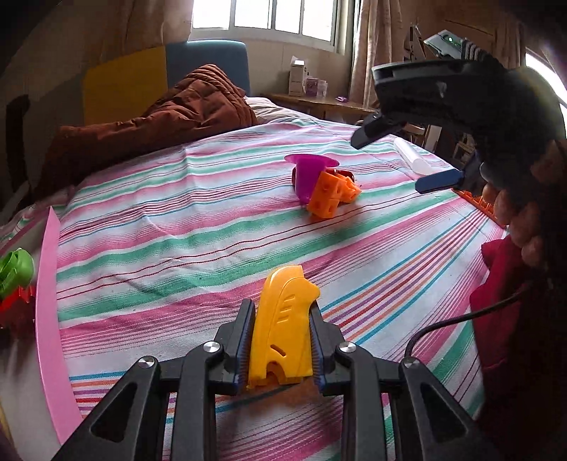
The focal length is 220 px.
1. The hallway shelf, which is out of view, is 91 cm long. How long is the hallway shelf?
The hallway shelf is 91 cm long.
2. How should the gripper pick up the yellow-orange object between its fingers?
Squeeze it gently from both sides.
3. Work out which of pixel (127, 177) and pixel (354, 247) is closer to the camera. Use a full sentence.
Of pixel (354, 247) and pixel (127, 177), the one nearer the lens is pixel (354, 247).
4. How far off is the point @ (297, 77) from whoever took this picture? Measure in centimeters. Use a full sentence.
From the viewpoint of this photo, the point @ (297, 77) is 87.4 cm away.
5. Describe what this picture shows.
A black gripper is around a yellow-orange object on a bed with a striped cover, with purple and orange objects further back, a pink-rimmed bin on the left and another black gripper device held by a hand on the right.
